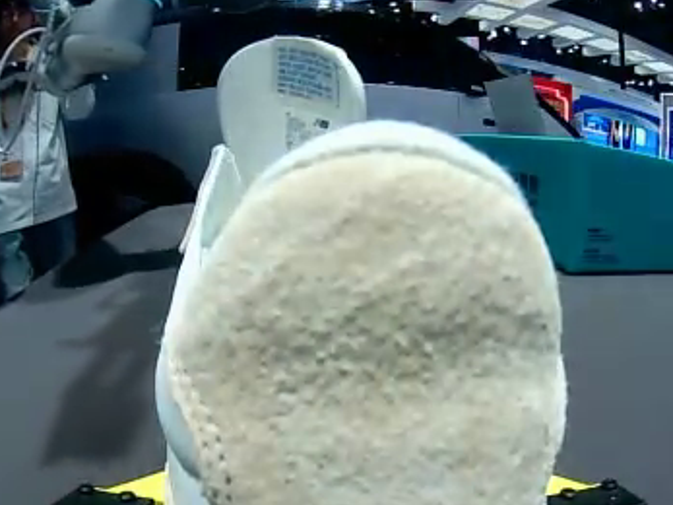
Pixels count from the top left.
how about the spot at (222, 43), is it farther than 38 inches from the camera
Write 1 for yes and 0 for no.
1
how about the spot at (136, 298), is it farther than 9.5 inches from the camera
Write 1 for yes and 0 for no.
1
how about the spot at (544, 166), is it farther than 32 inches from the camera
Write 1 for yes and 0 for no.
0
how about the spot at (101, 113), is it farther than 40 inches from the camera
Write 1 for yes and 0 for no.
1
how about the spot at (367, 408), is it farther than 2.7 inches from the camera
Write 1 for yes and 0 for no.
0
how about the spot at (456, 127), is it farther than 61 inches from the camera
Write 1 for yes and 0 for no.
1
